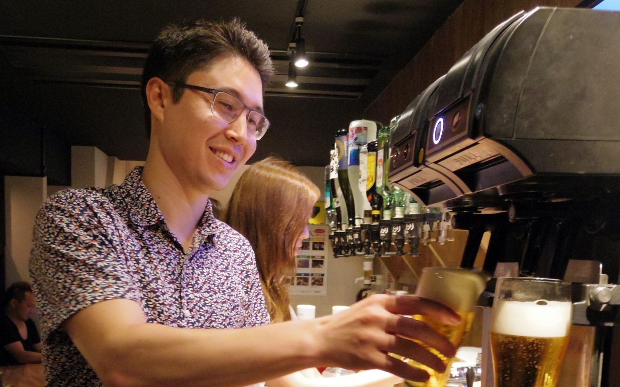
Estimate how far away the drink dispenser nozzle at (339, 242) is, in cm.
308.6
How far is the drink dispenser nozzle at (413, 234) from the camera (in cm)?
201.8
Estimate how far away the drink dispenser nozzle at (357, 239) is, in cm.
270.7
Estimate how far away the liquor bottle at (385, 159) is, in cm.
226.8
